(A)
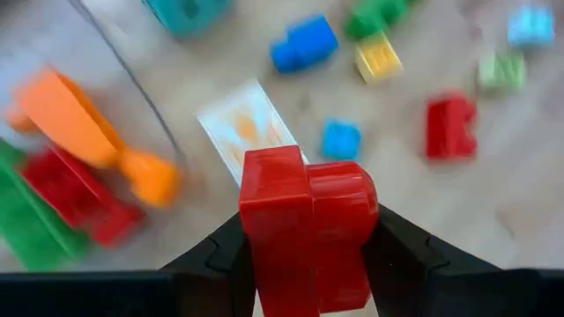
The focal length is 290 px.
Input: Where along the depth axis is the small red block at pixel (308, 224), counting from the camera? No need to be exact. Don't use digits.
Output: eight centimetres
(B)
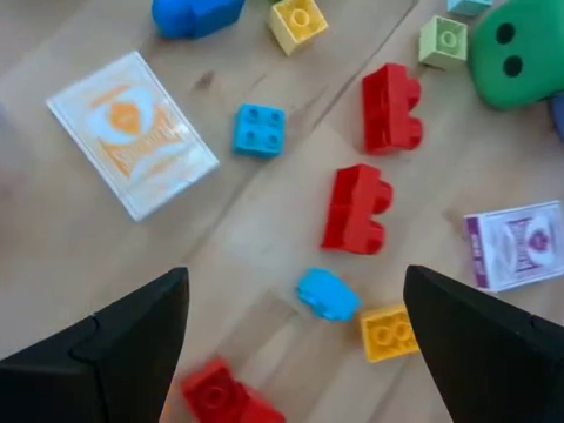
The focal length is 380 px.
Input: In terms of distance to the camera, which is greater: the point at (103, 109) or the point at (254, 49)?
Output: the point at (254, 49)
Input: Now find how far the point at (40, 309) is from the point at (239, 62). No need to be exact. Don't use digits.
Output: twenty-two centimetres
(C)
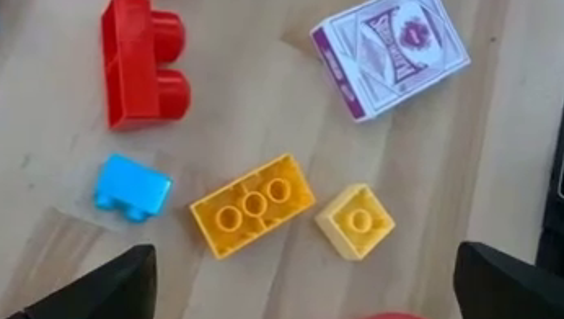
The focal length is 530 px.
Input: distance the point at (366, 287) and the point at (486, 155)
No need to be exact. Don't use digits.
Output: thirteen centimetres
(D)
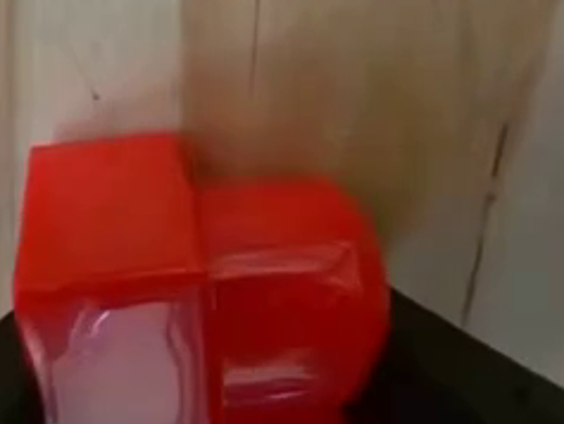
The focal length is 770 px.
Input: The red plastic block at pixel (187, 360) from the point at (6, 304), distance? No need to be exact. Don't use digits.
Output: four centimetres
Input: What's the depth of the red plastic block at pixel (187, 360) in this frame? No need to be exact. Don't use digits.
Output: eight centimetres
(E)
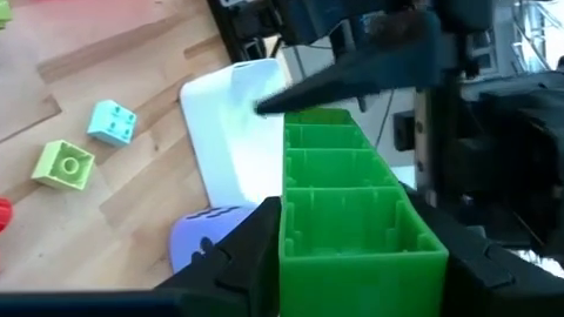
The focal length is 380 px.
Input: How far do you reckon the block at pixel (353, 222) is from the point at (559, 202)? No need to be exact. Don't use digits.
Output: eight centimetres
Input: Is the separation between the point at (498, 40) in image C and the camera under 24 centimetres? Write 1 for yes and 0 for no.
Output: 0
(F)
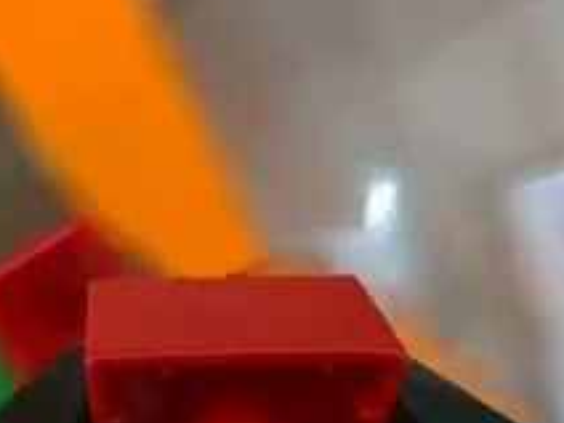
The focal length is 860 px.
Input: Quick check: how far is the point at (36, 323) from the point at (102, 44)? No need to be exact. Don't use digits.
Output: seven centimetres
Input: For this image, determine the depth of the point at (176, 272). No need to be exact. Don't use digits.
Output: twenty centimetres
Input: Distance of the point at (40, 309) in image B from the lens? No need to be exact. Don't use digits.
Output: twenty-three centimetres
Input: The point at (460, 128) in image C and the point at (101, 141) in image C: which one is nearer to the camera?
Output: the point at (101, 141) in image C
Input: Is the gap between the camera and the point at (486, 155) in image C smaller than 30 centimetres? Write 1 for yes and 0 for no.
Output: 0
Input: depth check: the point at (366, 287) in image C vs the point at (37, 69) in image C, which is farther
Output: the point at (366, 287) in image C
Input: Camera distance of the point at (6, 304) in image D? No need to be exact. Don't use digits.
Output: eleven centimetres
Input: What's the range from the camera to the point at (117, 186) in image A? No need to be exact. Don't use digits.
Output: twenty-seven centimetres
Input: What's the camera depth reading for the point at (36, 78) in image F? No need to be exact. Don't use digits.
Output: nineteen centimetres
